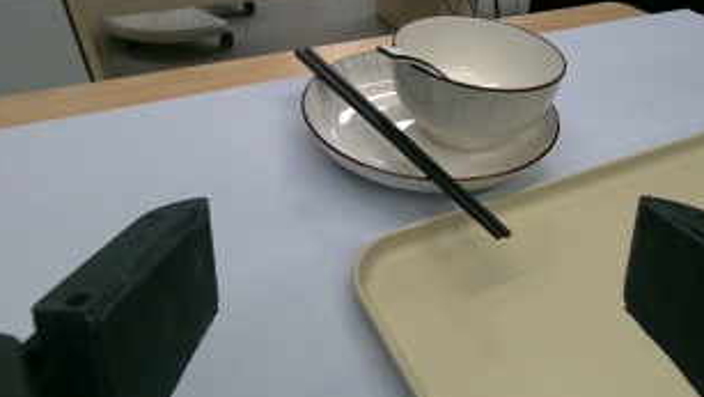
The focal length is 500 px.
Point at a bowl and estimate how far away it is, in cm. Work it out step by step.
Pixel: (475, 106)
Edges: (395, 82), (558, 82)
Size in the image = 558 - 395 = 163 px
Real size: about 9.9 cm
Distance from the camera = focal length * real size / size in the image = 500 * 9.9 / 163 = 30.4 cm
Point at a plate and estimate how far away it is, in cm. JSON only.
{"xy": [354, 136], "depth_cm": 35.8}
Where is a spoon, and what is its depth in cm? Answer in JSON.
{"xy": [390, 51], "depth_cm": 27.8}
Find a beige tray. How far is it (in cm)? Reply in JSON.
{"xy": [546, 386], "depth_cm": 22.1}
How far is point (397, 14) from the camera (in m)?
1.979
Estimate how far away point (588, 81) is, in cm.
46.0
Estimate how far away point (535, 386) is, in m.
0.220
